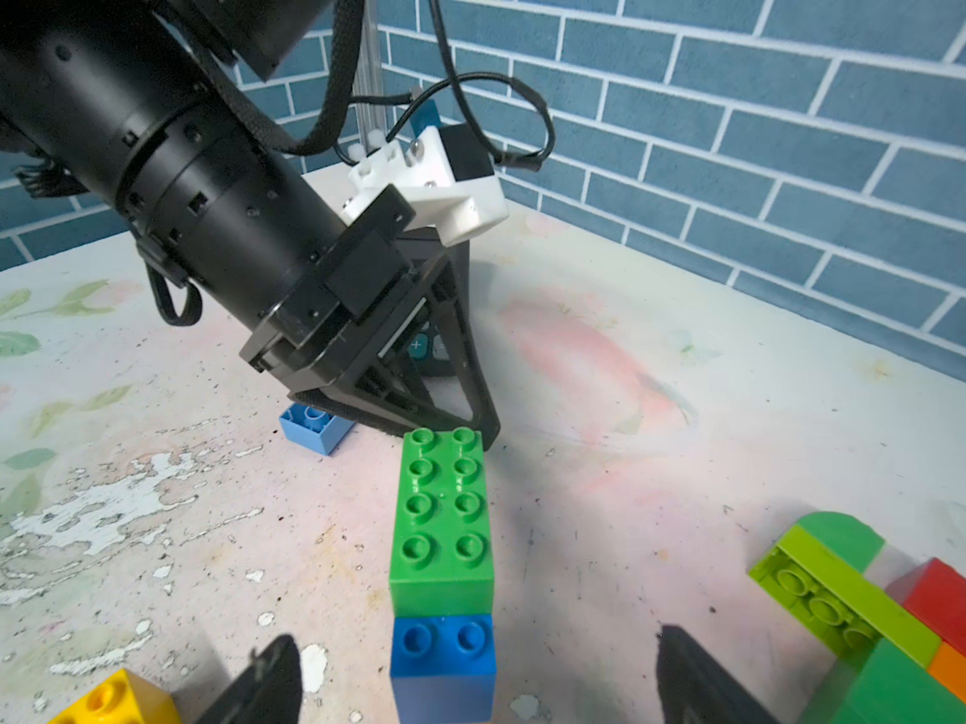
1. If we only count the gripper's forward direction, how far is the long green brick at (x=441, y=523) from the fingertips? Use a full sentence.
In the gripper's forward direction, the gap from the tips to the long green brick at (x=441, y=523) measures 4.2 cm.
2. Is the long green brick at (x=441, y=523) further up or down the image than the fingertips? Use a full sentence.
In the image, the long green brick at (x=441, y=523) appears further up.
